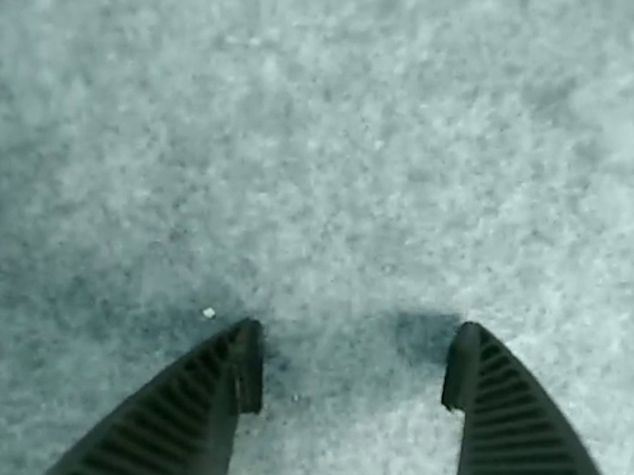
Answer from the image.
Q1. What's the range from the camera to the spot at <618, 90>? Report lengths in centimetres. Answer in JSON.
A1. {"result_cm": 12.3}

Q2. depth from camera for the spot at <605, 309>
Report lengths in centimetres. Answer in JSON.
A2. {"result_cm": 12.6}

Q3. What is the Euclidean distance between the spot at <592, 240> and the spot at <214, 388>? Report lengths in centimetres. Answer in JSON.
A3. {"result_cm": 8.5}

Q4. Looking at this photo, what's the depth of the spot at <336, 191>? Report lengths in centimetres. Answer in JSON.
A4. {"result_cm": 11.6}

Q5. Need depth of the spot at <592, 240> from the camera. Report lengths in centimetres. Answer in JSON.
A5. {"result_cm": 12.5}

Q6. Where along the depth axis is the spot at <90, 132>, counting from the camera? Report lengths in centimetres. Answer in JSON.
A6. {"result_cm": 10.7}

